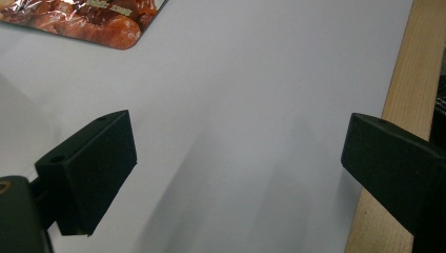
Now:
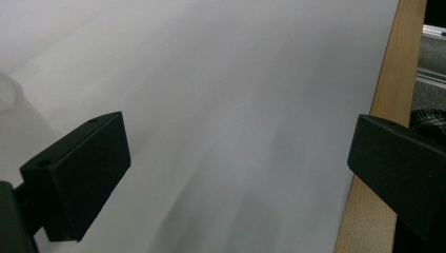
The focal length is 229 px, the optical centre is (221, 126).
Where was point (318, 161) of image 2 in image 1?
[330, 135]
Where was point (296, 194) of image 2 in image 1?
[306, 172]
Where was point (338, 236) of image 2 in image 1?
[353, 216]
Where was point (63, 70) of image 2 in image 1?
[52, 49]
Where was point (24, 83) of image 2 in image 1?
[12, 66]
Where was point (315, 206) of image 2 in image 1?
[327, 184]
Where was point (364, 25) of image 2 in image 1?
out of view
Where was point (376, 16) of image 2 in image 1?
out of view
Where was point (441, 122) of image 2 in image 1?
out of view
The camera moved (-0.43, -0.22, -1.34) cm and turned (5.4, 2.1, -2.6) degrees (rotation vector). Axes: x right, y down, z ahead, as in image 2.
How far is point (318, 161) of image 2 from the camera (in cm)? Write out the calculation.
In image 1: (330, 135)
Lens distortion: small
Without the rotation = (330, 135) rotated by (-5.4, -2.1, 2.6) degrees = (320, 161)
Shift in x = 320 - 318 = 2 px, too small to triangulate
Depth by eye ≈ 14.4 cm
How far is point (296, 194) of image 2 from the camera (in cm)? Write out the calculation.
In image 1: (306, 172)
Lens distortion: small
Without the rotation = (306, 172) rotated by (-5.4, -2.1, 2.6) degrees = (296, 198)
Shift in y = 198 - 194 = 4 px, too small to triangulate
Depth by eye ≈ 13.2 cm
